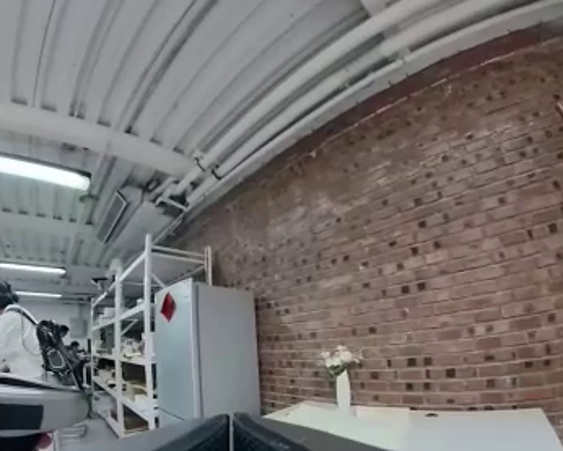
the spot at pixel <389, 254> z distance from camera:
124 cm
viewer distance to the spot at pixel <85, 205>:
248 cm
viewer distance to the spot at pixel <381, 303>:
119 cm
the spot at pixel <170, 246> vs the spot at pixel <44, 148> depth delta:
123 cm
